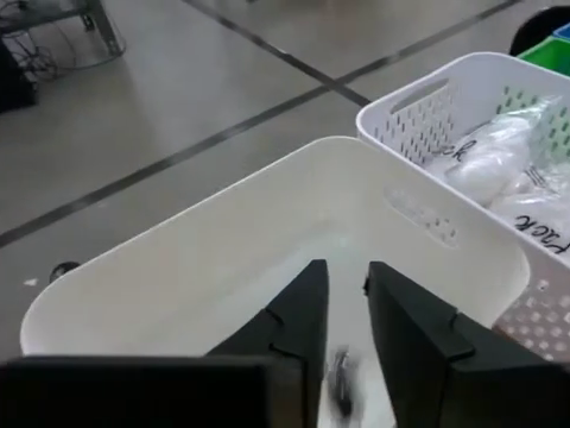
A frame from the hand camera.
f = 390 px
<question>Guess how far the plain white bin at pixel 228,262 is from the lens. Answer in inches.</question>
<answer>About 9.5 inches</answer>
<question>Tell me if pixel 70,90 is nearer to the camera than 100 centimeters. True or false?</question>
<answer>False</answer>
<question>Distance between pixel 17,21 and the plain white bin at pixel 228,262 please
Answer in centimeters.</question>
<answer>About 300.1 centimeters</answer>
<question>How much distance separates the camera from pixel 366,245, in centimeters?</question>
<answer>About 26.7 centimeters</answer>
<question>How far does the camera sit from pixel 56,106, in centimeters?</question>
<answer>About 216.2 centimeters</answer>
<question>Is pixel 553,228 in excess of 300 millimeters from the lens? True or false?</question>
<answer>False</answer>
